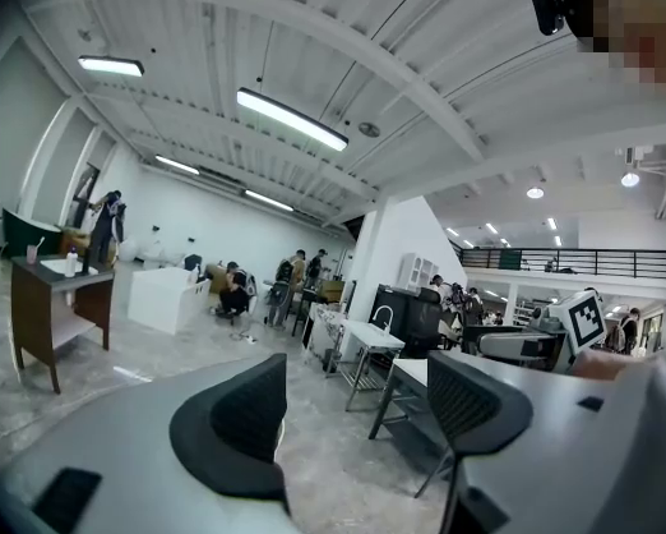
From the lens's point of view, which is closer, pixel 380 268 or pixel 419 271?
pixel 380 268

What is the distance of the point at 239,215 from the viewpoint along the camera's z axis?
5.02 m

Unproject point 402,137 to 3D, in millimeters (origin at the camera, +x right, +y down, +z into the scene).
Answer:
(730, -1431, 1772)

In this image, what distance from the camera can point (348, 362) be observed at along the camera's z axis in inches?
93.58

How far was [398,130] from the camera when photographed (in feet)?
5.53

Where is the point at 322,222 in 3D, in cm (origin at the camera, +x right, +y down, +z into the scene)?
(-32.0, -124.9, 540.2)

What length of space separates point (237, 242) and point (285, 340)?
3.18 m

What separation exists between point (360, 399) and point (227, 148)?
4.56 m

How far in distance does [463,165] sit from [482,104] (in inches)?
25.75

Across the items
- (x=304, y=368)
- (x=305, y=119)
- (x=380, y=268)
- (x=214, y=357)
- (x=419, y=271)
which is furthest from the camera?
(x=419, y=271)

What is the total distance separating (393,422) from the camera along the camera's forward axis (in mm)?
1402

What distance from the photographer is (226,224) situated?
4920 millimetres

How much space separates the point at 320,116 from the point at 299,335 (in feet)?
11.61

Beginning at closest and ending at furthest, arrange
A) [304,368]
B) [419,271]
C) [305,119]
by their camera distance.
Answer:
[305,119] < [304,368] < [419,271]

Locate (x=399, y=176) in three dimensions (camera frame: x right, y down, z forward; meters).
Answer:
(0.961, -1.331, 2.546)

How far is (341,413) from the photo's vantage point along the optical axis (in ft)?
5.44

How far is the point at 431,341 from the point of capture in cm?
212.8

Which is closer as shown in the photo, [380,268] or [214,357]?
[214,357]

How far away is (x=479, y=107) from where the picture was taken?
1.04 metres

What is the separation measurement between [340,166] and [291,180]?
1.50 meters

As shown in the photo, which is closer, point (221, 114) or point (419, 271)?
point (221, 114)

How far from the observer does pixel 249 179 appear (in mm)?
4062

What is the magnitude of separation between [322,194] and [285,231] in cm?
175.8
